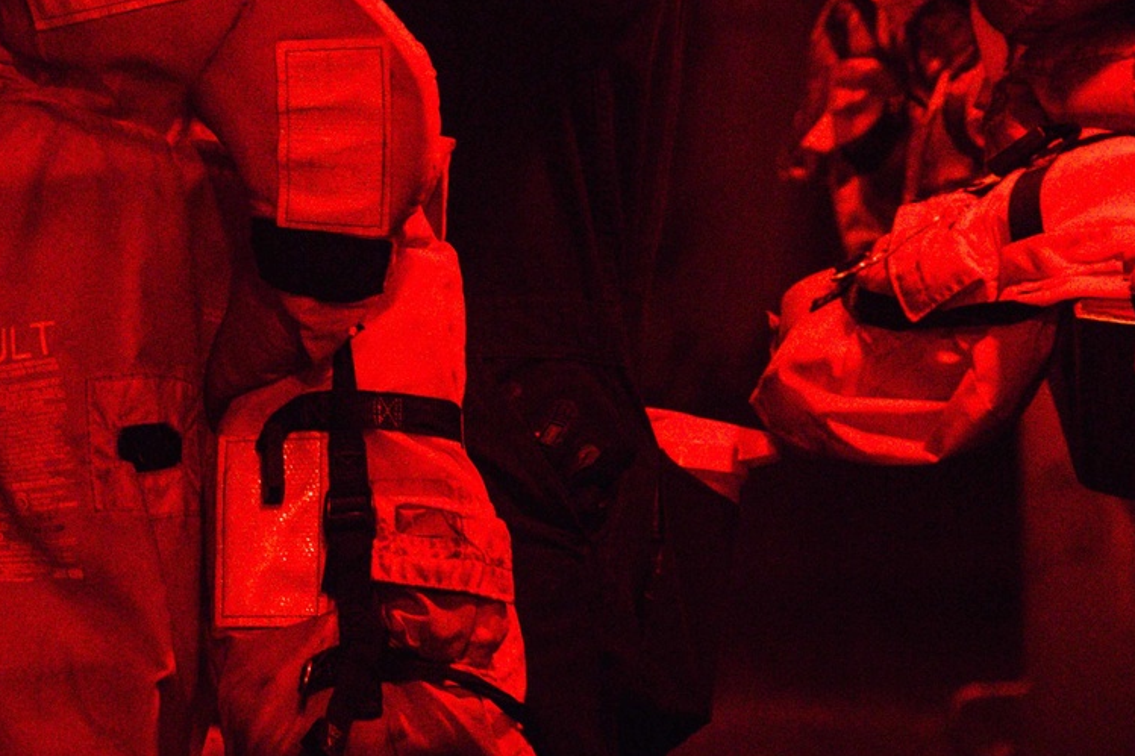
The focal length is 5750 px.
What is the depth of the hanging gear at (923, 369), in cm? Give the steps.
Edge pixels: (772, 349), (1029, 397)
Real span ≈ 24.1 cm
Apparent span = √((1029 − 772)² + (397 − 349)²) = 261 px
Distance from the camera = focal length × real span / apparent span = 5750 × 24.1 / 261 = 530.9 cm
